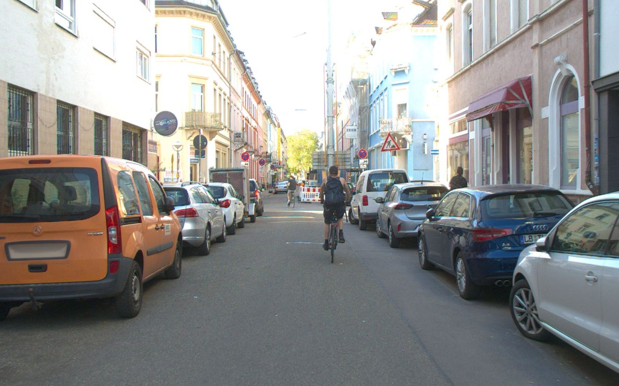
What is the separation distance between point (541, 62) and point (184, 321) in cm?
1131

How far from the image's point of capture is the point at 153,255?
7598mm

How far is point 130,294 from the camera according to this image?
665cm

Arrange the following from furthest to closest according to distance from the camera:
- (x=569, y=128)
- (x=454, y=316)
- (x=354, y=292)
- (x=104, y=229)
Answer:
(x=569, y=128) → (x=354, y=292) → (x=454, y=316) → (x=104, y=229)

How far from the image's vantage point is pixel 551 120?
13944 mm

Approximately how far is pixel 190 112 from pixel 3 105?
26810mm

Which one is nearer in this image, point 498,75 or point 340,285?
point 340,285

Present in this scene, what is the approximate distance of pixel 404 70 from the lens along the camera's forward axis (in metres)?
38.7

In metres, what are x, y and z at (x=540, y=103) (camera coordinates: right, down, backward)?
(5.65, -2.08, -14.40)

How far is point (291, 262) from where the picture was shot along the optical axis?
1118 cm

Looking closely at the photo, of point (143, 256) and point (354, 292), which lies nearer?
point (143, 256)

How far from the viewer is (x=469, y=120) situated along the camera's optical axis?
1766 centimetres

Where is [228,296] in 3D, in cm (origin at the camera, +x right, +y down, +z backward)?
(-110, 133, -804)

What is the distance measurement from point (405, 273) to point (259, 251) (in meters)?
4.27

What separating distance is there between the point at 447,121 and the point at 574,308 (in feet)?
64.6

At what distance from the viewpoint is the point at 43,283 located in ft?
20.4

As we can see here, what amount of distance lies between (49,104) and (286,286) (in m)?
8.68

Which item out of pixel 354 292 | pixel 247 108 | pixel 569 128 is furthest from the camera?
pixel 247 108

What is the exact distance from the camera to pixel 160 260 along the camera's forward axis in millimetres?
8098

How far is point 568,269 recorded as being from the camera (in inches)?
193

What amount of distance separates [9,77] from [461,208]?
9.57 metres

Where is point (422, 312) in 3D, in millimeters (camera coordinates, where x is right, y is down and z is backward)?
(1347, 1357, -7076)
